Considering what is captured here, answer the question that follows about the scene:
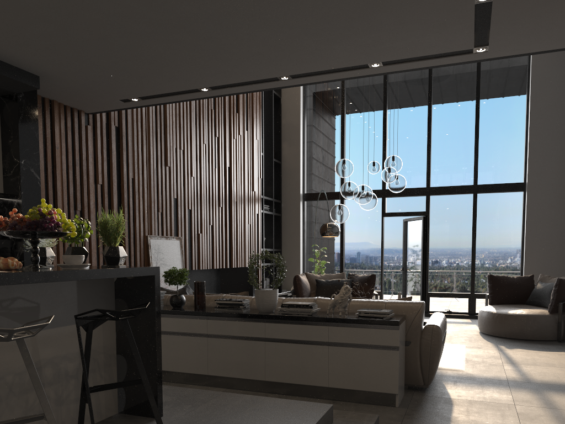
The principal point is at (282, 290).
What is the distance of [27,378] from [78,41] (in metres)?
2.27

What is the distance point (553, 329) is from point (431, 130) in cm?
462

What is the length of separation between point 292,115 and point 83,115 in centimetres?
606

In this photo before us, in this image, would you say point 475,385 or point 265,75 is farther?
point 475,385

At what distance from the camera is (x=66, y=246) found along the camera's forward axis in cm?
464

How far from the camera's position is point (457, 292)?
30.9 ft

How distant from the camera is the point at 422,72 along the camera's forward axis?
9380 mm

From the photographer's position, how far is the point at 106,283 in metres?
2.88

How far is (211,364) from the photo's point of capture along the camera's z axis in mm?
4443

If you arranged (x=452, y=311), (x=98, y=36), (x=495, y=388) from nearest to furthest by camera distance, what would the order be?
1. (x=98, y=36)
2. (x=495, y=388)
3. (x=452, y=311)

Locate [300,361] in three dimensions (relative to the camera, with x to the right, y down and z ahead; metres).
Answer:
(0.16, 0.61, 4.12)

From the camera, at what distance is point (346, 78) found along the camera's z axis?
12.9ft

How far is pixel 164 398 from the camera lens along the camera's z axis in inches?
130

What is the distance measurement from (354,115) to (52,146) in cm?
690

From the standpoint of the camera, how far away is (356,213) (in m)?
10.0

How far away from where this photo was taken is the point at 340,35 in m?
3.15

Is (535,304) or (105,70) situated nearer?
(105,70)

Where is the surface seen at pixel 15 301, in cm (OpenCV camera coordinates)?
(-127, 5, 230)

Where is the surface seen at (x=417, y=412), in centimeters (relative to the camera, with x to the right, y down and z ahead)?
(105, 94, 373)

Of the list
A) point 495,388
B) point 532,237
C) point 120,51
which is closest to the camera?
point 120,51

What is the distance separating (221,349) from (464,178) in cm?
686

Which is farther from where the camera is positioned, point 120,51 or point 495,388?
point 495,388

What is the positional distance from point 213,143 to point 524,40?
15.8 ft
